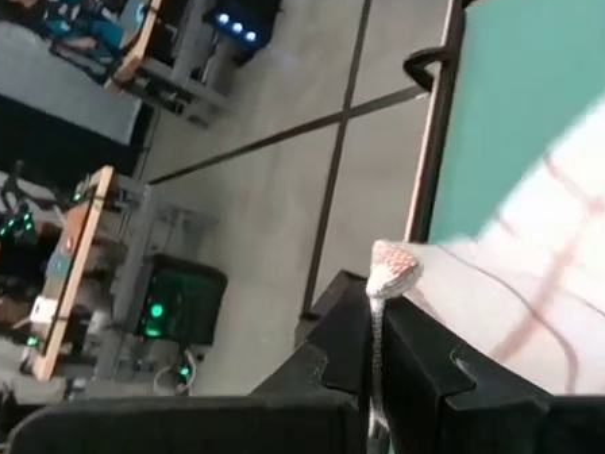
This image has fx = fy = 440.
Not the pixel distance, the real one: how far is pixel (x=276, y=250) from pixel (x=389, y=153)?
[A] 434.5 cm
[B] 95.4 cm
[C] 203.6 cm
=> B
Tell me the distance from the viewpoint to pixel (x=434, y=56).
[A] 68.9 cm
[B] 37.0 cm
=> A
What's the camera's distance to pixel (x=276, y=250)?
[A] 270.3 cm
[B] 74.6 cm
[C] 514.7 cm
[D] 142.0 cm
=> A
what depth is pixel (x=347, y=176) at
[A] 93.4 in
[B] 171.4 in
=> A
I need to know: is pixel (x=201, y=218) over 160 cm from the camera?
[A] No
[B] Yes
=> B
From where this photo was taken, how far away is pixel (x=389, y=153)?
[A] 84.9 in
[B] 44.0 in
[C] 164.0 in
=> A
